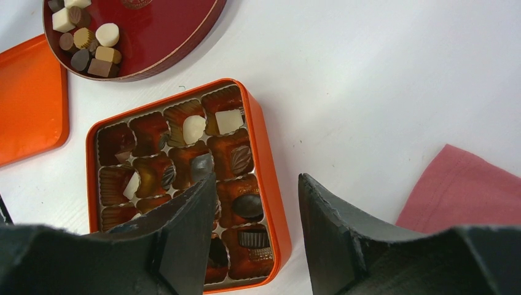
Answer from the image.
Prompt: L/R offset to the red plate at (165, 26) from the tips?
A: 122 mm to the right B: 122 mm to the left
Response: B

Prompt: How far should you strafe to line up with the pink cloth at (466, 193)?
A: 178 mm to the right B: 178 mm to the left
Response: A

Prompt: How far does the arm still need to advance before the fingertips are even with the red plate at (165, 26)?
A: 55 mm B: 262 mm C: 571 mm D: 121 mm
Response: B

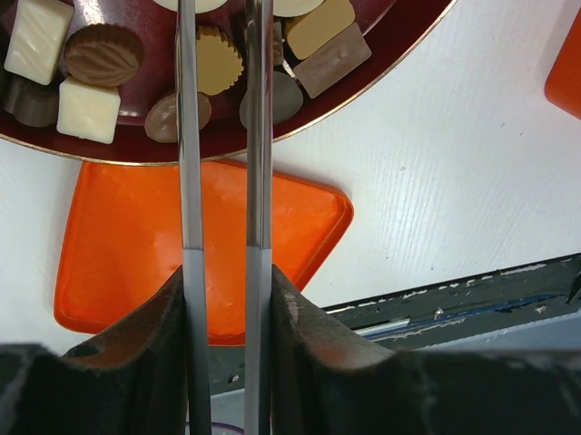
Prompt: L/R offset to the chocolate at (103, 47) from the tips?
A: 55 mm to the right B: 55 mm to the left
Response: B

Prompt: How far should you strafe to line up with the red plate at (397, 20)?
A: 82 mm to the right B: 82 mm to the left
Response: A

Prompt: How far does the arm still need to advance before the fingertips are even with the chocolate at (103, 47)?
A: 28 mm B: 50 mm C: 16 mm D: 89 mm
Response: D

